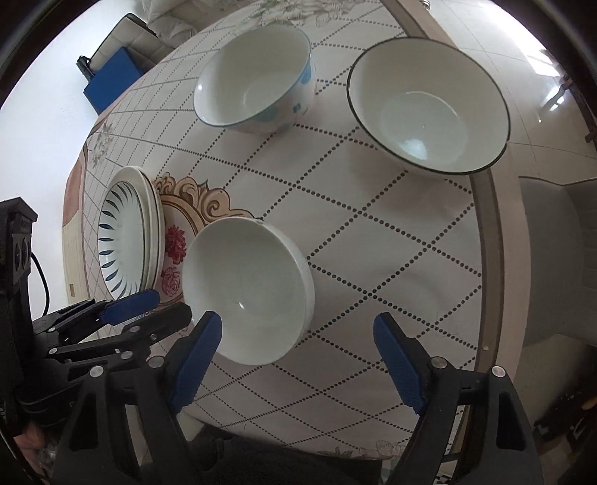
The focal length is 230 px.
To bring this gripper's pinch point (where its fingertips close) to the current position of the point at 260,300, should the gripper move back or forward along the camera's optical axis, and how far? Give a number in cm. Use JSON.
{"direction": "forward", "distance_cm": 7.3}

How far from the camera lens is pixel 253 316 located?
203 millimetres

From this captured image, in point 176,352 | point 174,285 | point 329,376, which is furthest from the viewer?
point 174,285

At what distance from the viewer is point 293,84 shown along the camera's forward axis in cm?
12.6

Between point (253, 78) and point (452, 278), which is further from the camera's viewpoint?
point (253, 78)

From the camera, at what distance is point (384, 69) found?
13.6 centimetres

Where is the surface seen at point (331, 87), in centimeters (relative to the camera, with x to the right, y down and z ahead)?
(3.3, -16.0, 17.8)

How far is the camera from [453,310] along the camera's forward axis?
0.508 ft

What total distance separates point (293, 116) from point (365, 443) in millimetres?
340

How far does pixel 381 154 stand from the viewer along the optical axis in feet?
0.556

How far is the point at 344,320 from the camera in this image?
0.626 ft

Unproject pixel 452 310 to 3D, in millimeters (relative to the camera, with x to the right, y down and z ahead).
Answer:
(129, 47, 155)

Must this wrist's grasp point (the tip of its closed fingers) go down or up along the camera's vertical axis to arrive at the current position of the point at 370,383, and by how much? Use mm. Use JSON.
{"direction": "down", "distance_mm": 85}

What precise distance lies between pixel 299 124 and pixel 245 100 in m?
0.081

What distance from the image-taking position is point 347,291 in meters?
0.188

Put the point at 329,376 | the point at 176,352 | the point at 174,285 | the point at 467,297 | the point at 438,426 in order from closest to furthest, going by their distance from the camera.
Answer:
the point at 438,426, the point at 176,352, the point at 467,297, the point at 329,376, the point at 174,285

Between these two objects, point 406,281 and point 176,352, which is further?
point 406,281

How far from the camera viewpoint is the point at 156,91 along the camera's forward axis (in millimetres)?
279

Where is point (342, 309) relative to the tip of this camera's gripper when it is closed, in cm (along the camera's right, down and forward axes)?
(3.8, 1.2, 6.1)

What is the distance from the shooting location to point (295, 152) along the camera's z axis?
0.196m

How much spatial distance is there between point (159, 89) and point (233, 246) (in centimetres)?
35.8

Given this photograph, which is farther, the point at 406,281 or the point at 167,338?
the point at 167,338

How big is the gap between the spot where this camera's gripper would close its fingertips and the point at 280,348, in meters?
0.049

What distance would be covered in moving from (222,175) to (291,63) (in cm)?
14.9

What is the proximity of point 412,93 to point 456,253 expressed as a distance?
0.481ft

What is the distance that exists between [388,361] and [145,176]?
308 mm

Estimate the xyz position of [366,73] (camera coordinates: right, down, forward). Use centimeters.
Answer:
(5.1, -13.3, 12.6)
